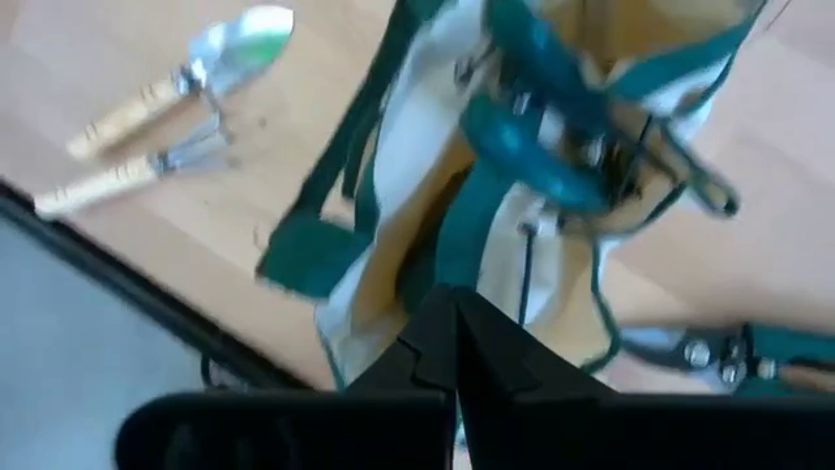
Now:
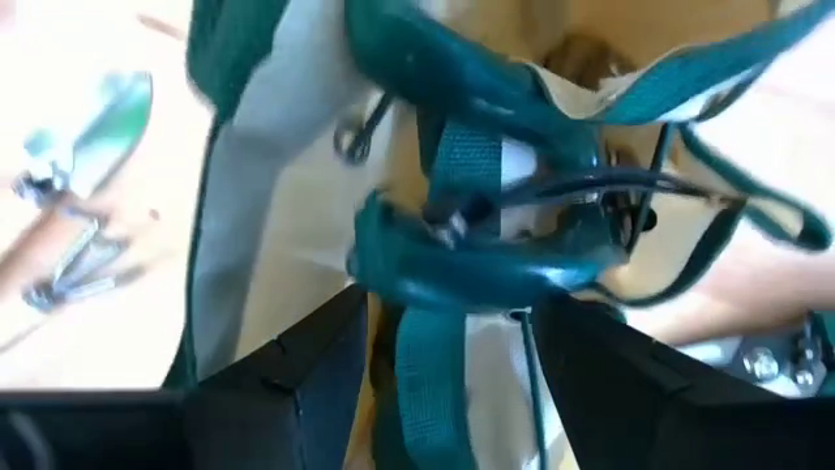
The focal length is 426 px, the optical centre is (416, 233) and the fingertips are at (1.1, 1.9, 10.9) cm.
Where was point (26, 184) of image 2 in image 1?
[181, 75]
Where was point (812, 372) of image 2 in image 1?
[735, 369]
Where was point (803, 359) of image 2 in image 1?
[729, 356]
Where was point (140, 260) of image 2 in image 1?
[241, 155]
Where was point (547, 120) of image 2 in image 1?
[575, 89]
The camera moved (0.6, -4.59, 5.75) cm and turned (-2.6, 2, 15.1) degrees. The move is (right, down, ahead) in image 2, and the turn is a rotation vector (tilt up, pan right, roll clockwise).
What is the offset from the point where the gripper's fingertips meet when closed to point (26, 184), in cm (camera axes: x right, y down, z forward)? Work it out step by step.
In image 1: (181, 75)
Lens distortion: small
Corrected for the turn = (181, 75) rotated by (2.6, -2, -15.1) degrees = (120, 121)
Parallax in x = 120 - 26 = 94 px
Pixels from centre = 120 - 416 = -296 px
Depth = (focal length · move right - pixels from centre · move ahead) / parallax = (426 · 0.6 - (-296) · 5.75) / 94 = (255.6 - (-1702)) / 94 = 1957.6 / 94 = 20.8 cm
Right of the camera ≈ -19.3 cm
Down from the camera ≈ -2.4 cm
Offset = (right, down, depth) - fingertips = (-19.3, -2.4, 20.8) - (1.1, 1.9, 10.9) = (-20.4, -4.3, 9.9) cm
Between the fingers? no
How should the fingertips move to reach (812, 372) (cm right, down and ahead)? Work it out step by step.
In image 1: (735, 369)
Lens distortion: small
Corrected for the turn = (735, 369) rotated by (2.6, -2, -15.1) degrees = (731, 263)
Parallax in y = 263 - 372 = -109 px
Pixels from centre = 263 - 233 = 30 px
Depth = (focal length · move down - pixels from centre · move ahead) / parallax = (426 · (-4.59) - 30 · 5.75) / (-109) = (-1955.34 - 172.5) / (-109) = -2127.84 / (-109) = 19.5 cm
Right of the camera ≈ 18.3 cm
Down from the camera ≈ 6.5 cm
Offset = (right, down, depth) - fingertips = (18.3, 6.5, 19.5) - (1.1, 1.9, 10.9) = (17.2, 4.6, 8.6) cm
Between the fingers? no
